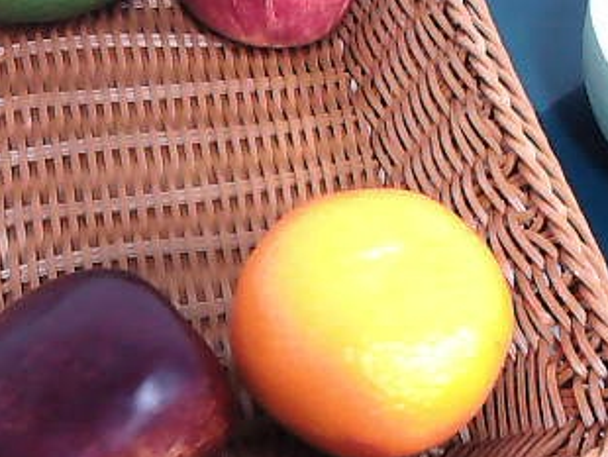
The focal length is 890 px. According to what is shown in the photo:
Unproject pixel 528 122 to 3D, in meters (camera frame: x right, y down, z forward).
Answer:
(0.069, -0.033, 0.274)

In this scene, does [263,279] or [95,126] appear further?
[95,126]

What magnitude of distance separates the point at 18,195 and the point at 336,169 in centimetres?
10.3

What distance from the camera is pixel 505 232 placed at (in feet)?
0.871

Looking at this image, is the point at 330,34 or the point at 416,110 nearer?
the point at 416,110

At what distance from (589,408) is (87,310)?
0.424 ft

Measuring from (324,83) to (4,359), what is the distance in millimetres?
174

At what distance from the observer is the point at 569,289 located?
0.245m

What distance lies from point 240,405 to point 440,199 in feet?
0.306

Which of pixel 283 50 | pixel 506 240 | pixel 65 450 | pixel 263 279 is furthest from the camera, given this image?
pixel 283 50

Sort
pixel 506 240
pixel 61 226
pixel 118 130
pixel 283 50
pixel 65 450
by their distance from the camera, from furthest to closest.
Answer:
pixel 283 50, pixel 118 130, pixel 61 226, pixel 506 240, pixel 65 450

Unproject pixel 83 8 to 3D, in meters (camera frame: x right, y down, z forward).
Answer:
(-0.074, -0.074, 0.328)

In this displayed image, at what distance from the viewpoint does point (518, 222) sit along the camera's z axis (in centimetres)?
26.2

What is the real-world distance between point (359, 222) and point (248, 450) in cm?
7.7

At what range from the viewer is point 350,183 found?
1.056 feet

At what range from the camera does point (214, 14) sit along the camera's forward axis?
32.3cm

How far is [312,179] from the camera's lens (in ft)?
1.040

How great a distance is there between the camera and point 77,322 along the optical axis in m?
0.214

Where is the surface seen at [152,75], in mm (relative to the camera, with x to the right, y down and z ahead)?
(-53, -54, 336)

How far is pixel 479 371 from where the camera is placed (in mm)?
223

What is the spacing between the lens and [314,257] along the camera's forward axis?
0.753ft

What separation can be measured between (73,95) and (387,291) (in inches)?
6.14

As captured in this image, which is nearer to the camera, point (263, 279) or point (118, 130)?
point (263, 279)
